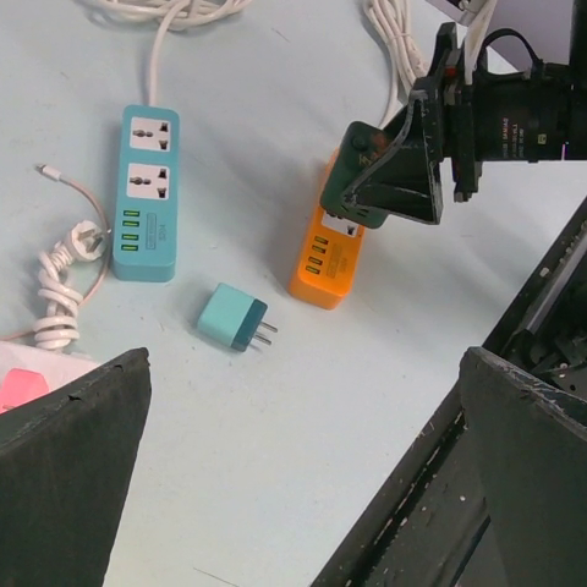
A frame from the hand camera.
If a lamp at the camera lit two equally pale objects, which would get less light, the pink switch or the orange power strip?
the orange power strip
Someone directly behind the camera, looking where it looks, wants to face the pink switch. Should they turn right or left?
left
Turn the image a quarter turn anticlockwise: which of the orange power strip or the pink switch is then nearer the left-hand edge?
the orange power strip
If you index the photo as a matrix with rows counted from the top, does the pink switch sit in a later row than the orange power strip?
yes
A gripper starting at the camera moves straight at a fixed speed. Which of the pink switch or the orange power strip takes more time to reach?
the orange power strip
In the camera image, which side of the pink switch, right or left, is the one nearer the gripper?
right
